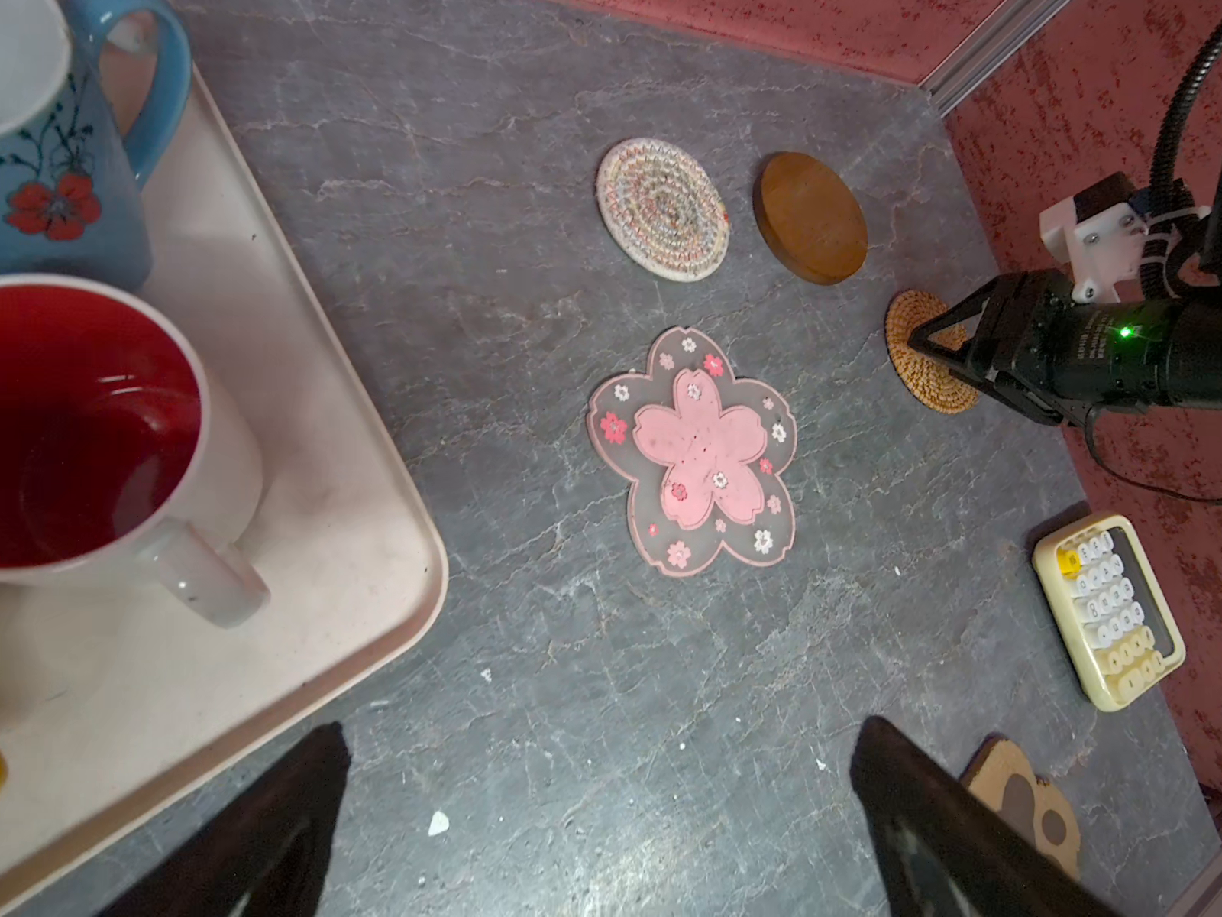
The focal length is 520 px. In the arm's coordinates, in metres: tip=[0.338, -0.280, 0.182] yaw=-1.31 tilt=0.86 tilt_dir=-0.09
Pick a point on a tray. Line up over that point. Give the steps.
Tray: pixel (119, 698)
Spot straight below the gripper: (461, 685)
Offset right in the image ≈ -0.128 m
Offset up in the image ≈ 0.000 m
Image right, in the arm's axes = (cos(yaw), sin(yaw)) = (cos(-1.31), sin(-1.31)) = (0.258, -0.966)
Image up, in the arm's axes = (-sin(yaw), cos(yaw)) = (0.966, 0.258)
Move = offset right * image right + offset up * image up = -0.128 * (0.258, -0.966) + 0.000 * (0.966, 0.258) = (-0.033, 0.124) m
Target = tip + move = (0.338, -0.280) + (-0.033, 0.124) = (0.305, -0.156) m
Length of the move = sqrt((-0.033)^2 + 0.124^2) = 0.128 m
Lined up to begin with (within 0.02 m)? 0.128 >= 0.02, so no
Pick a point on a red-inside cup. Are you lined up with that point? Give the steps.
Red-inside cup: pixel (37, 406)
Spot straight below the gripper: (461, 685)
Offset right in the image ≈ -0.167 m
Offset up in the image ≈ 0.097 m
Image right, in the arm's axes = (cos(yaw), sin(yaw)) = (cos(-1.31), sin(-1.31)) = (0.258, -0.966)
Image up, in the arm's axes = (-sin(yaw), cos(yaw)) = (0.966, 0.258)
Move = offset right * image right + offset up * image up = -0.167 * (0.258, -0.966) + 0.097 * (0.966, 0.258) = (0.051, 0.186) m
Target = tip + move = (0.338, -0.280) + (0.051, 0.186) = (0.389, -0.094) m
Length of the move = sqrt(0.051^2 + 0.186^2) = 0.193 m
Lined up (within 0.02 m)? 0.193 >= 0.02, so no
